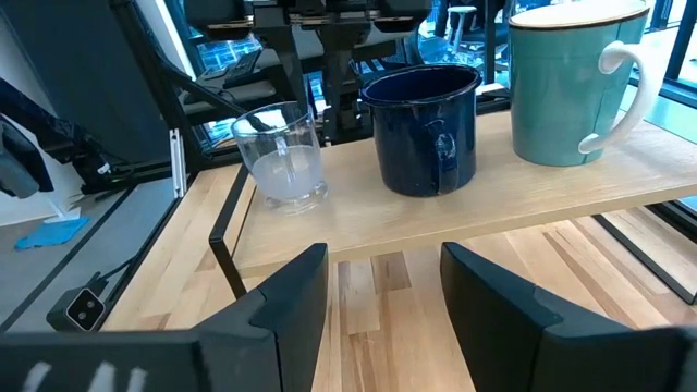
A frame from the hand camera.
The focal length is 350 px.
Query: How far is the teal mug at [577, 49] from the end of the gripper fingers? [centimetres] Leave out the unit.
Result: 24.0
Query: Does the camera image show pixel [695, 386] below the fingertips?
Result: Yes.
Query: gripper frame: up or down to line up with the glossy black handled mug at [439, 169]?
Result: down
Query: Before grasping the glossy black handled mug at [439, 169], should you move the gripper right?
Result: Yes.
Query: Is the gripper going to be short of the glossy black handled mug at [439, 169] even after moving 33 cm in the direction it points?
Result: No.
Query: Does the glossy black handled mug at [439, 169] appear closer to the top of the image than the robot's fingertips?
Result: Yes.
